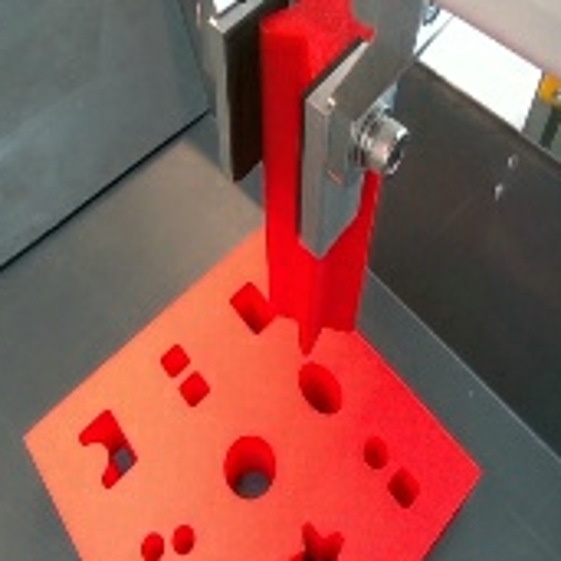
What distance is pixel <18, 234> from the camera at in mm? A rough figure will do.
489 millimetres.
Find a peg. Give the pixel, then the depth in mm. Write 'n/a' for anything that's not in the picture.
<287, 188>, 156 millimetres
